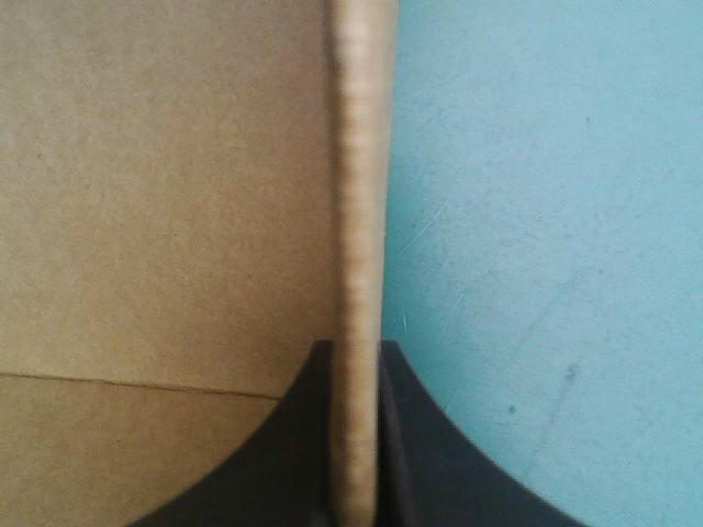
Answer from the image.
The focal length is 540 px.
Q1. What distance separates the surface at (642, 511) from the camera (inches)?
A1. 11.4 in

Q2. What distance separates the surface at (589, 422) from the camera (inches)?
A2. 11.8 in

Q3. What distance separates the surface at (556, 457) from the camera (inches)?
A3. 11.7 in

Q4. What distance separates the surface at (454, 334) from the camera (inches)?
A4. 12.3 in

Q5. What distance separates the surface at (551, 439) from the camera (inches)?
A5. 11.8 in

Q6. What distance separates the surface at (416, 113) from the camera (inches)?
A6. 12.9 in

